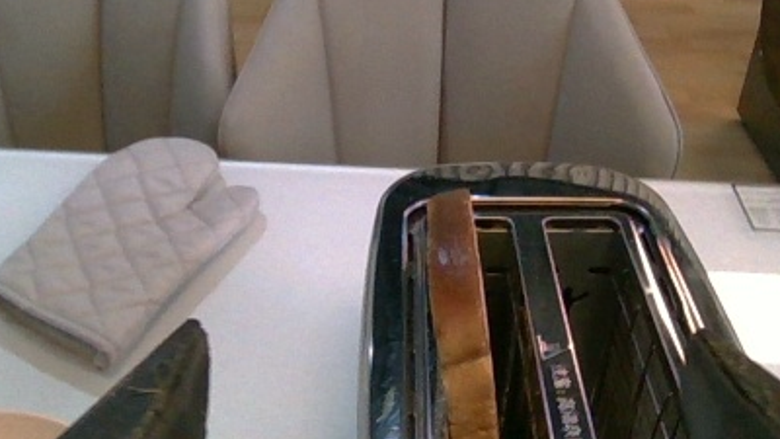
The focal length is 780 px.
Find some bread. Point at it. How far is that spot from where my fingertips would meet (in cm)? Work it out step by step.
Where the fingertips would meet: at (441, 353), depth ≈ 10.0 cm
Bread: at (455, 276), depth ≈ 33.6 cm
Forward = object depth - fingertip depth = 33.6 - 10.0 = 23.6 cm
Right of the fingertips ≈ 2.5 cm
Down from the fingertips ≈ 1.9 cm
Distance = √(forward² + right² + down²) = √(23.6² + 2.5² + 1.9²) = 23.8 cm
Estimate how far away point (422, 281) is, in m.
0.352
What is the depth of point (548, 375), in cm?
30.9
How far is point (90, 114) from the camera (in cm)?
104.0
